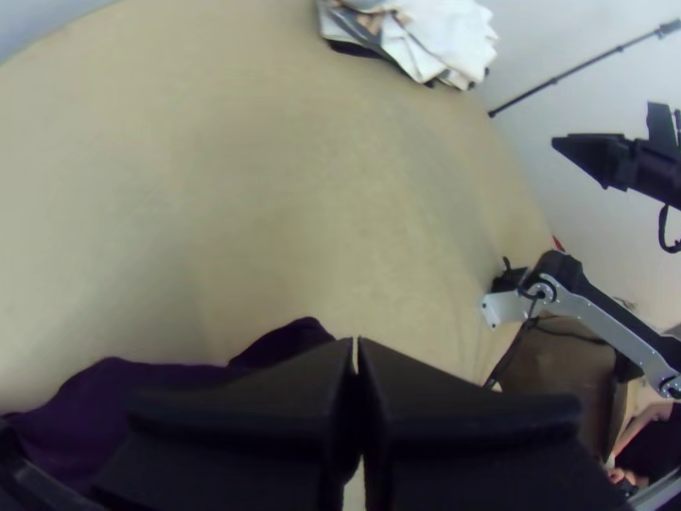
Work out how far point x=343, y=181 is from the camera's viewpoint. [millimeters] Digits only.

373

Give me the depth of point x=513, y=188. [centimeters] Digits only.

55

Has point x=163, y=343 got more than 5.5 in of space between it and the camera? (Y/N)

Y

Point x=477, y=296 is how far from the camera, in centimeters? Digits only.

45

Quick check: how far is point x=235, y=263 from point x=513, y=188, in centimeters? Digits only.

51

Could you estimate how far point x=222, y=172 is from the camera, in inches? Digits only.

12

